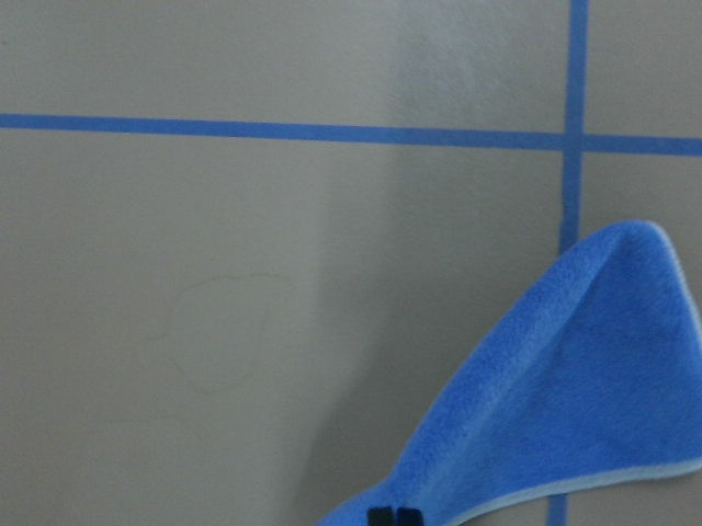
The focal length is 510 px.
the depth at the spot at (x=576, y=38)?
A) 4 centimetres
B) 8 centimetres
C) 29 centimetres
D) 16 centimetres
C) 29 centimetres
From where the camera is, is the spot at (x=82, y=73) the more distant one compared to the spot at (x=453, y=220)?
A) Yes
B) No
A) Yes
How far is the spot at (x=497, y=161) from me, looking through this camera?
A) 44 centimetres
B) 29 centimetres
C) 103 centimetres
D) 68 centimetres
B) 29 centimetres
